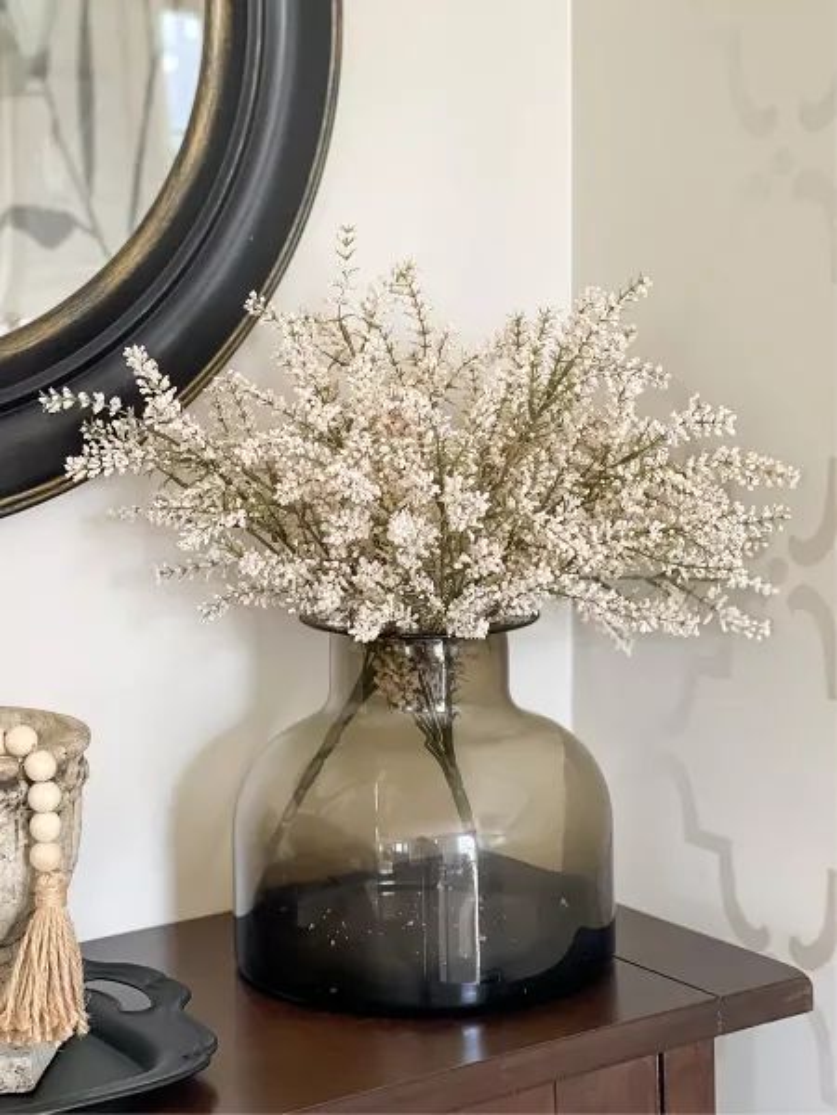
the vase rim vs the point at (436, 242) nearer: vase rim
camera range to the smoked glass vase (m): 1.3
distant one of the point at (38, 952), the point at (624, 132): point at (624, 132)
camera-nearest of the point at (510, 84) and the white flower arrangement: white flower arrangement
